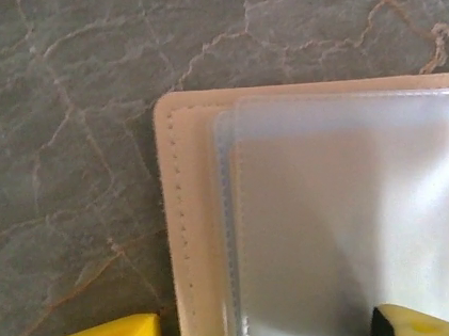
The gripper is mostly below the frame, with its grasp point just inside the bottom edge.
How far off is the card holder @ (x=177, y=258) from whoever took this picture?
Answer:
0.090 metres
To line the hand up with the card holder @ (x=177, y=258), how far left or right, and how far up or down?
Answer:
0.020 metres left, then 0.016 metres up
